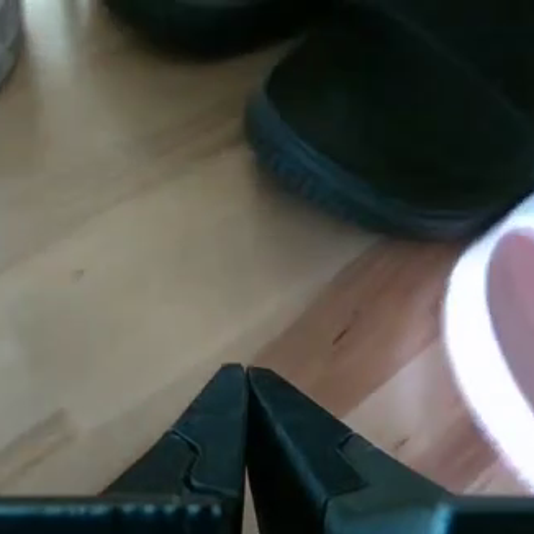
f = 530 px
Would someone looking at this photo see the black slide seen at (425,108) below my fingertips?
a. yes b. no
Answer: b.
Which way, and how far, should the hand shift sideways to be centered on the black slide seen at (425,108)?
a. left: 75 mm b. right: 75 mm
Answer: b.
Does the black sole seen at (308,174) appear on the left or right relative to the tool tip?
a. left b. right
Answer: b.
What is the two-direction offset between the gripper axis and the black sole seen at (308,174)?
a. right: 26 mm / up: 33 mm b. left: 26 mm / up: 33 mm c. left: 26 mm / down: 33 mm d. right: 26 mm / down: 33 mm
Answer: a.
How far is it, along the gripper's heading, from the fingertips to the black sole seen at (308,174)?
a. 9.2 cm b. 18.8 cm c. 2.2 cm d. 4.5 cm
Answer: a.
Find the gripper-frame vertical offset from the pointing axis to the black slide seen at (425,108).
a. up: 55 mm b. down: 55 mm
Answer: a.
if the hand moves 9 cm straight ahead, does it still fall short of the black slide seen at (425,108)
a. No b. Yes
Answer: b.
